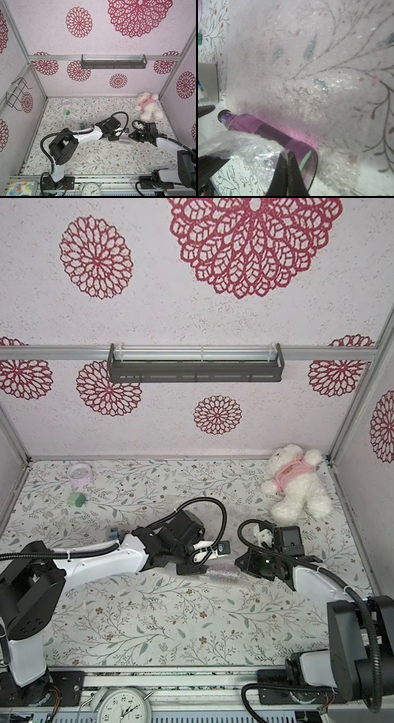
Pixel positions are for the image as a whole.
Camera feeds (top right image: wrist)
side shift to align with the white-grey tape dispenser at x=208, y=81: 23.4cm to the left
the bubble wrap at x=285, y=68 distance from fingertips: 11.3cm
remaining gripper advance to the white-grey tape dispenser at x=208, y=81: 23.9cm
